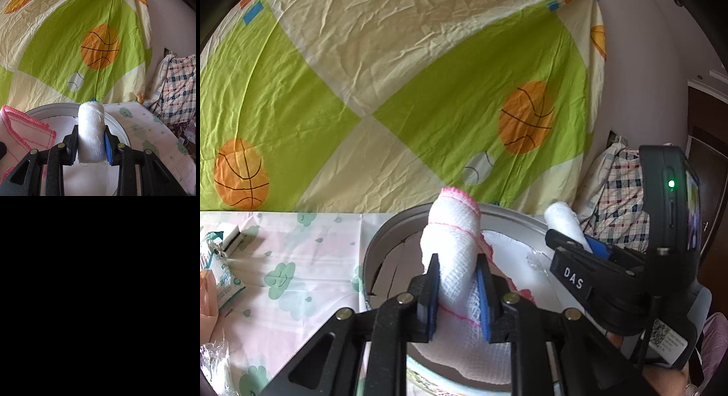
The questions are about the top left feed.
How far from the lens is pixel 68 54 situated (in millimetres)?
262

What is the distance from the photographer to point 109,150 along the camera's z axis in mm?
74

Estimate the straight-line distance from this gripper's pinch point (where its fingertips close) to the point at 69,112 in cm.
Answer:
15.0

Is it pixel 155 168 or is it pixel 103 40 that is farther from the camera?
pixel 103 40

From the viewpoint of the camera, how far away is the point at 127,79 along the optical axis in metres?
0.35

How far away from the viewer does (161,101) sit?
1.325ft

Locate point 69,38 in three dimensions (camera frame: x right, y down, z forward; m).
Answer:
(-0.085, -0.190, 0.238)

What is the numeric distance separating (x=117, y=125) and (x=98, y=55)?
0.735 ft

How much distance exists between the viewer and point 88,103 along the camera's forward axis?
120 millimetres

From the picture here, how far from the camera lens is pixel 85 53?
271 mm

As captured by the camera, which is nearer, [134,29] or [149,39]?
[134,29]

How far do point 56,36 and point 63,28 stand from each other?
0.04m

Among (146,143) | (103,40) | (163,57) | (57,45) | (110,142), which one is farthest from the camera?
(163,57)

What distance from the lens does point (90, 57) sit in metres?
0.28

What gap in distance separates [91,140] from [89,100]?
0.27 meters

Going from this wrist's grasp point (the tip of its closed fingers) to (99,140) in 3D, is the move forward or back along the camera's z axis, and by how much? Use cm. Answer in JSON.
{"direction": "back", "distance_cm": 3.5}

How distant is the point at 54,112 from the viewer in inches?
9.71

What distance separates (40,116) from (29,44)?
0.737 feet

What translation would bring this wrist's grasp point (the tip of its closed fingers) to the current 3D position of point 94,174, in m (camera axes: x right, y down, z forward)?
(0.007, 0.095, 0.002)

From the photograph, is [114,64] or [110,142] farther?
[114,64]

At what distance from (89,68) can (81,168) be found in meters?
0.28

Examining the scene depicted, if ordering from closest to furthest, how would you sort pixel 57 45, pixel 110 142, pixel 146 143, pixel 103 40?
pixel 110 142
pixel 146 143
pixel 57 45
pixel 103 40

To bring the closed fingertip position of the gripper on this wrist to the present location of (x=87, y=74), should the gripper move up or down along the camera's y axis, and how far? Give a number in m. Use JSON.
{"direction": "up", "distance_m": 0.124}

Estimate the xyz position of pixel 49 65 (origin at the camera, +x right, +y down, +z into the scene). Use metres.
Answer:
(-0.155, -0.109, 0.259)

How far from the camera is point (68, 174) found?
12.0 cm

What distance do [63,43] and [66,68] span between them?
0.09m

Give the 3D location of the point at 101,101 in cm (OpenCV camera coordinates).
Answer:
(1.5, 1.2, 36.9)
